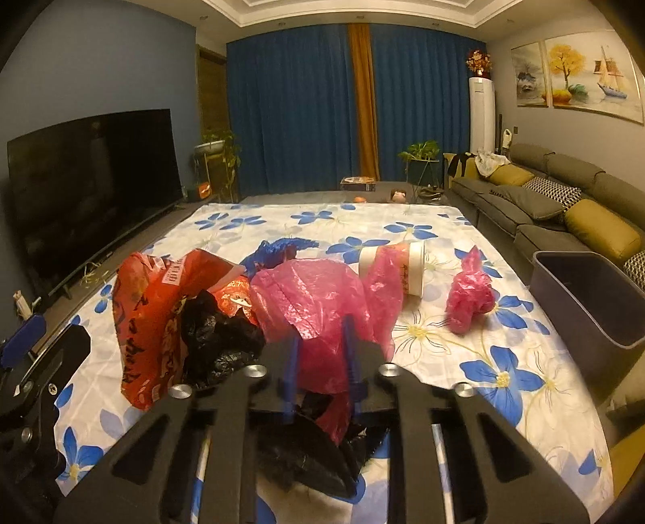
The range from the camera to the surface at (155, 173) is 1.51 m.
Measured point to point, the surface at (456, 282) and the surface at (155, 173) are 2.02 m apart.
The actual distance between the surface at (527, 175) and the surface at (248, 95) is close to 3.39 m.
From the viewpoint of this photo, the surface at (456, 282) is 0.26 m away.
The surface at (527, 175) sits 1.56 m from the camera.
Looking through the camera, the surface at (248, 95) is about 2.70 m away.
Comparing the surface at (439, 288) with the surface at (161, 204), the nearer to the camera is the surface at (439, 288).
The depth at the surface at (468, 161) is 2.18 m.
